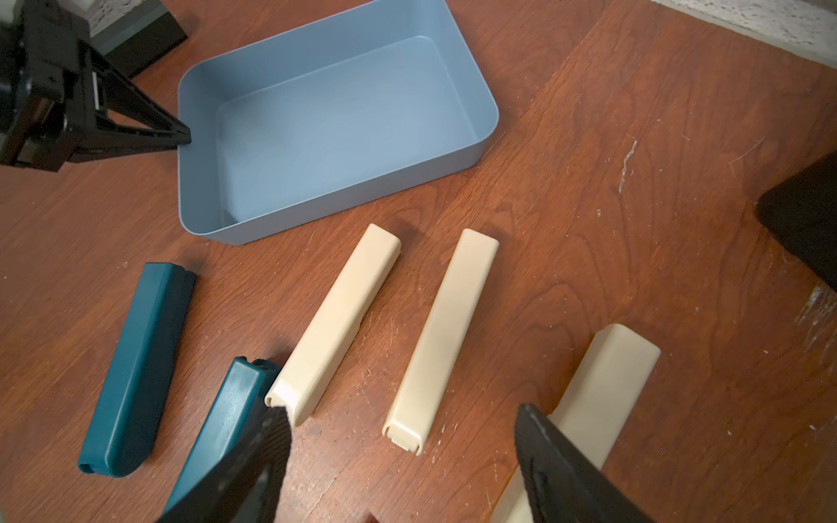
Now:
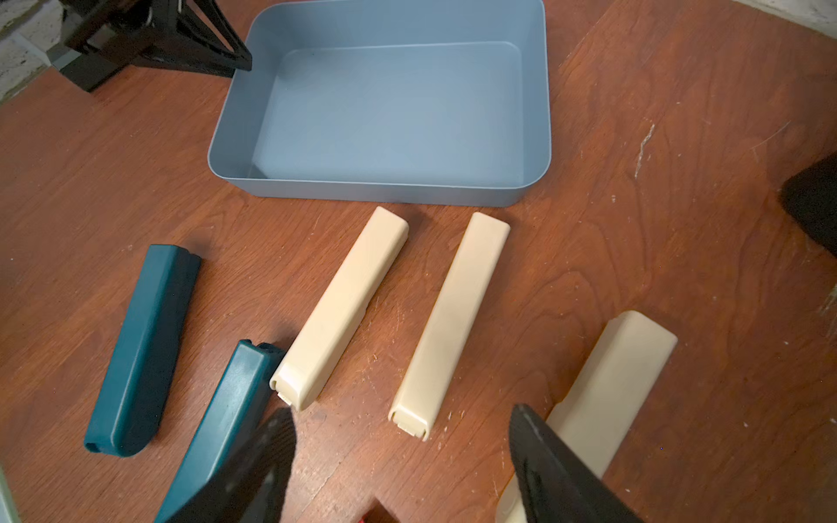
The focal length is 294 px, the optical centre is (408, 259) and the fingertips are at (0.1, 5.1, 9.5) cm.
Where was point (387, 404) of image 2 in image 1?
[382, 419]
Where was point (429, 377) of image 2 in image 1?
[422, 389]
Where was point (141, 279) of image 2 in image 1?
[136, 297]
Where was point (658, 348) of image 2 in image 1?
[643, 359]
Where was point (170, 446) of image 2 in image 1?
[164, 465]
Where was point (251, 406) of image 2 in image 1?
[246, 424]
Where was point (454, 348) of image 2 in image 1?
[447, 360]
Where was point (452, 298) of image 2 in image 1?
[444, 312]
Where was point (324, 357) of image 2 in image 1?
[319, 371]
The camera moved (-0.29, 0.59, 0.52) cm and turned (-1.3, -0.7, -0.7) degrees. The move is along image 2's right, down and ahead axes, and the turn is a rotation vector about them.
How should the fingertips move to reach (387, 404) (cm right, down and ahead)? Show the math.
In image 1: (382, 419)
Lens distortion: small
Corrected for the turn = (382, 419) rotated by (1.3, 0.7, 0.7) degrees = (384, 410)
Shift in y = 410 - 404 = 6 px, too small to triangulate
Estimated depth ≈ 21.1 cm
Right of the camera ≈ -1.5 cm
Down from the camera ≈ 9.7 cm
From the fingertips = (right, down, depth) - fingertips = (-1.5, 9.7, 21.1) - (0.1, 5.1, 9.5) = (-1.6, 4.6, 11.6) cm
If I closed now, would that point be between the fingertips? no
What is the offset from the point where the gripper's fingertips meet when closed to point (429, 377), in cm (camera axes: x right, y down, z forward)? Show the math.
In image 1: (422, 389)
Lens distortion: small
Corrected for the turn = (422, 389) rotated by (1.3, 0.7, 0.7) degrees = (424, 381)
Shift in x = 424 - 429 = -5 px, too small to triangulate
Estimated depth ≈ 18.0 cm
Right of the camera ≈ 1.3 cm
Down from the camera ≈ 6.8 cm
From the fingertips = (right, down, depth) - fingertips = (1.3, 6.8, 18.0) - (0.1, 5.1, 9.5) = (1.2, 1.7, 8.5) cm
If I closed now, would that point be between the fingertips? no
